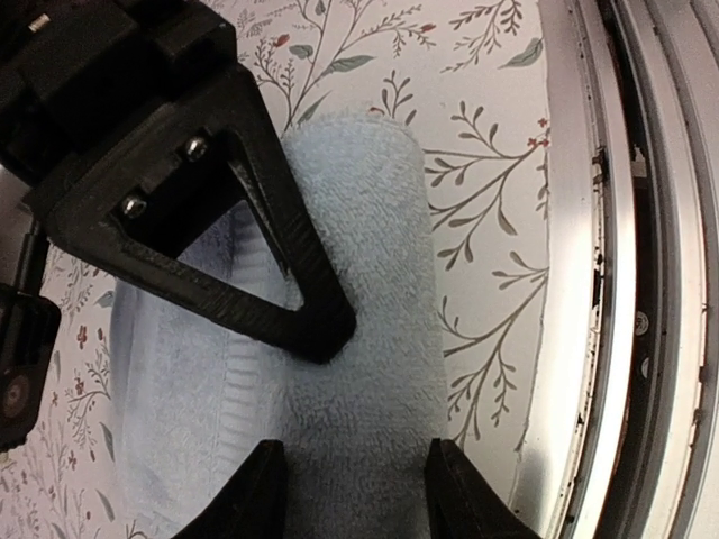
Input: Is the target, the light blue towel near (203, 392), left or right of where the fingers are? Answer in JSON.
Output: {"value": "left"}
Input: Would the light blue towel near (203, 392) remain out ahead of the end effector after it moves 0.12 m forward? Answer in JSON.
Output: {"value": false}
